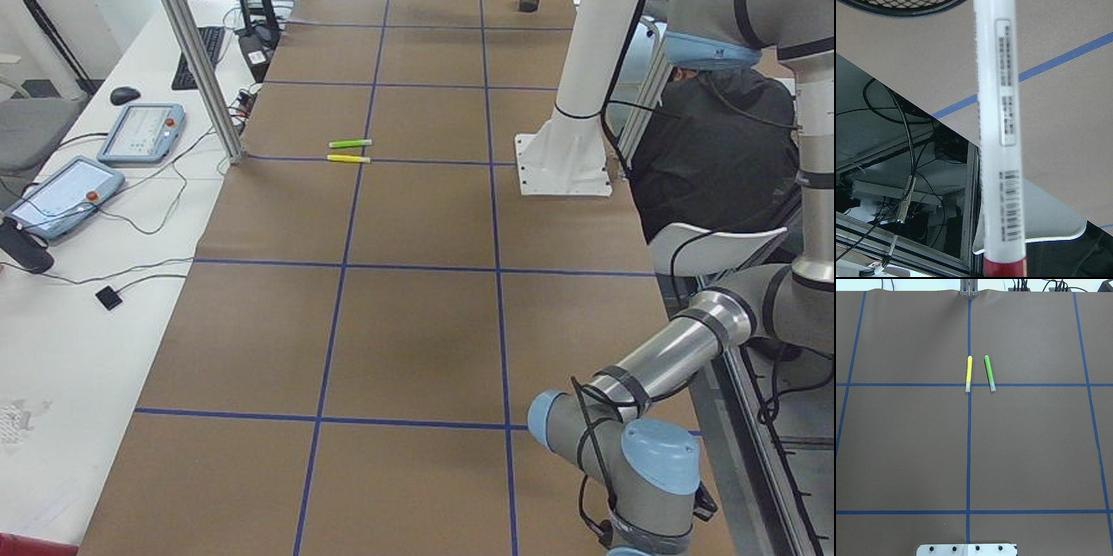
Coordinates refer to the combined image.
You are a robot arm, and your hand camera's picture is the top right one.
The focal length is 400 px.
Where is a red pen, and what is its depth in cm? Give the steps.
Pixel: (1000, 111)
Edges: (979, 116), (1019, 115)
Span in the image = √((1019 - 979)² + (116 - 115)²) = 40 px
Real span ≈ 1.3 cm
Distance from the camera = focal length × real span / span in the image = 400 × 1.3 / 40 = 13.0 cm
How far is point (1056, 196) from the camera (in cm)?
58.1
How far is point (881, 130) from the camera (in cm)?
186.5
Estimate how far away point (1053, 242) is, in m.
1.03
